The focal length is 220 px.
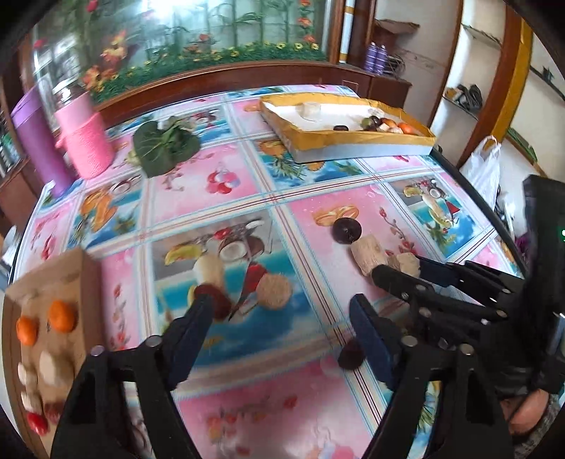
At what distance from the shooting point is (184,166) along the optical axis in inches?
10.36

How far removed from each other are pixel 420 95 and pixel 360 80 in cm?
48.1

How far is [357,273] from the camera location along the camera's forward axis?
183 mm

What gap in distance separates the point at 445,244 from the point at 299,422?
241 mm

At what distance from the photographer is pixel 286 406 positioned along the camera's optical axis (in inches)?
4.63

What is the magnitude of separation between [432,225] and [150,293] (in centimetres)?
31.4

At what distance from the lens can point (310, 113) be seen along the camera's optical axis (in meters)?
0.344

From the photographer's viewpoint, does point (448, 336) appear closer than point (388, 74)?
Yes

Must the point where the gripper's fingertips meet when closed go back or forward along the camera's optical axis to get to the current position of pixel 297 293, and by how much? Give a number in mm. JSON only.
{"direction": "forward", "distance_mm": 40}

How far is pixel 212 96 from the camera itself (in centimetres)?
38.5

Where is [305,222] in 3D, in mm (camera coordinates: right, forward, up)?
(24, 213, 15)

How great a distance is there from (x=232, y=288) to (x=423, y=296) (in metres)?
0.140

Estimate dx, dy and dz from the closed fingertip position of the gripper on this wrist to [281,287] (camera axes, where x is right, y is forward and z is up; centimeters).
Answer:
(0.0, 2.6, -0.1)

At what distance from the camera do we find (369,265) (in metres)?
0.165

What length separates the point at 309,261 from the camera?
0.188m

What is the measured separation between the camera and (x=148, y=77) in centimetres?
73.1

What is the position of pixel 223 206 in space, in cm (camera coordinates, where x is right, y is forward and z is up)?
(-6.1, 22.1, 3.2)

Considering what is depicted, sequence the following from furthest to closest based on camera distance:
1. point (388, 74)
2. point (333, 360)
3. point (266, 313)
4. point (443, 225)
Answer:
point (388, 74) → point (443, 225) → point (266, 313) → point (333, 360)

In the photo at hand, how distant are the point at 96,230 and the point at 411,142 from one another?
18.77 inches

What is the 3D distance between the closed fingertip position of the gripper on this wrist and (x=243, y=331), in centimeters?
5.0

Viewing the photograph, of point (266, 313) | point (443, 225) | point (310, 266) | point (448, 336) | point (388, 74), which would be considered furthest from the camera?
point (388, 74)

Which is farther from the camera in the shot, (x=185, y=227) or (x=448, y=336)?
(x=185, y=227)

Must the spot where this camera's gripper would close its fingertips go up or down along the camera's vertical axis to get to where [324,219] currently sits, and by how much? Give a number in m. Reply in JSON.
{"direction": "up", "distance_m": 0.054}

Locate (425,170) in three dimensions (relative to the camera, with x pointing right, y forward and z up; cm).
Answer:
(24.2, 29.5, 11.4)

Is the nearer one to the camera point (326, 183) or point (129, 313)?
point (129, 313)

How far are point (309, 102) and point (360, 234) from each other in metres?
0.293

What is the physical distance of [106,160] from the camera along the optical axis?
0.263 metres
